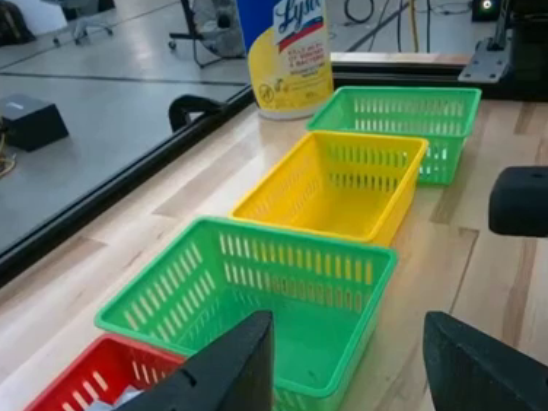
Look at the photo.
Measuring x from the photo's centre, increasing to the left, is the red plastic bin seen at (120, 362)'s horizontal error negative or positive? Positive.
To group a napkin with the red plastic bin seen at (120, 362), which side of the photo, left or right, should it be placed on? Left.
